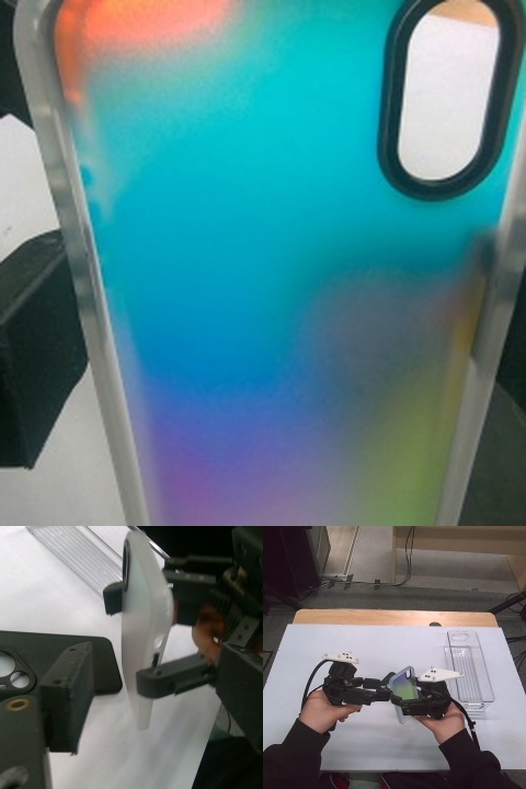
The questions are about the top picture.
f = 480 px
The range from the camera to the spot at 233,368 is 0.084 metres.
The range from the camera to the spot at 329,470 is 0.095 metres.
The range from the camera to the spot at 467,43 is 0.365 metres.
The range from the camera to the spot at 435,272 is 0.074 metres.
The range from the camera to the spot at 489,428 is 0.181 metres.
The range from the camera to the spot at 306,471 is 0.095 metres.
